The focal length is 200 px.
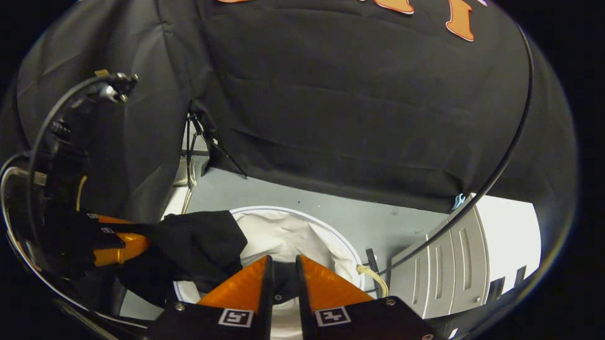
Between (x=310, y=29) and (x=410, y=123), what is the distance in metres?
0.57

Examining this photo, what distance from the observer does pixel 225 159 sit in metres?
1.00

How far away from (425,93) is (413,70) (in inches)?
4.38

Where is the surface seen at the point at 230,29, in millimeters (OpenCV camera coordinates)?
(-270, -658, 571)

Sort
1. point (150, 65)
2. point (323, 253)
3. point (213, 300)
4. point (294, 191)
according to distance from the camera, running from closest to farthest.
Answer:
point (213, 300) → point (323, 253) → point (150, 65) → point (294, 191)

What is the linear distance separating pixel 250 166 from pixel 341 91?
0.64m

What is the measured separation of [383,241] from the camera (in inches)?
31.84

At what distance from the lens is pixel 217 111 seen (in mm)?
842

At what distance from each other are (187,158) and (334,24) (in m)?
0.97

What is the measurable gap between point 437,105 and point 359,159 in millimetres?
453

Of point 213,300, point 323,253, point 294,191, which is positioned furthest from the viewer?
point 294,191

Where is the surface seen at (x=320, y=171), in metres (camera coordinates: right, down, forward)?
(0.086, 0.007, 0.957)

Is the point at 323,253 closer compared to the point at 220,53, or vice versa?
the point at 323,253

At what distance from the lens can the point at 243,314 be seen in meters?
0.06

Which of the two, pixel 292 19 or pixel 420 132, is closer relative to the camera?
pixel 292 19

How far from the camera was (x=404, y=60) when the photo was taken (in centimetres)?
55.5

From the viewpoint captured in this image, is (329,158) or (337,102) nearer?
(337,102)

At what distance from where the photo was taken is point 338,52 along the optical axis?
59.4 centimetres

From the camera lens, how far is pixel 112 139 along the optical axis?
0.56 metres

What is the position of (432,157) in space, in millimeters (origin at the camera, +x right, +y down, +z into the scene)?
(608, -61, 774)

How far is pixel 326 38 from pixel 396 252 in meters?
1.04

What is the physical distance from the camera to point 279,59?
25.56 inches

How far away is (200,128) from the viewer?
0.87 m
